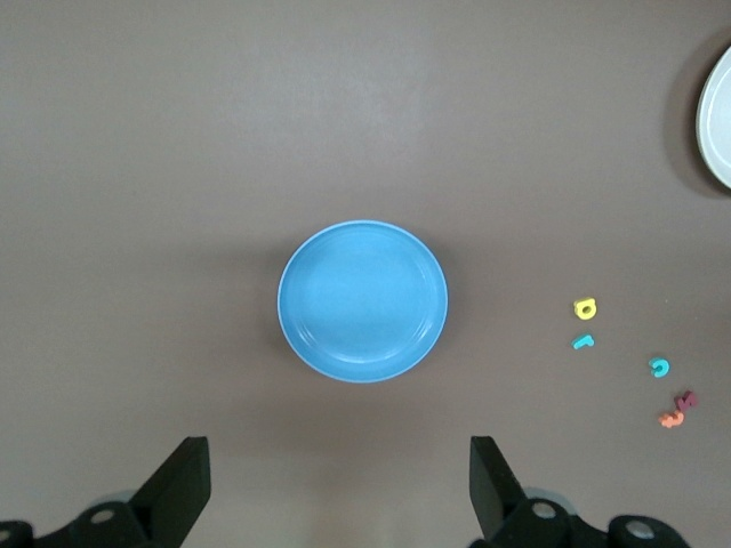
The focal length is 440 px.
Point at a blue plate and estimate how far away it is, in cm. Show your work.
Pixel: (361, 303)
Endpoints: (278, 301), (447, 301)
Span in the image = 447 − 278 = 169 px
Physical span ≈ 19.8 cm
Distance = focal length × physical span / span in the image = 440 × 19.8 / 169 = 51.6 cm
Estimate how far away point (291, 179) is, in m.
0.50
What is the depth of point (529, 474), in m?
0.62
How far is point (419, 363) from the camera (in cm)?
56.5
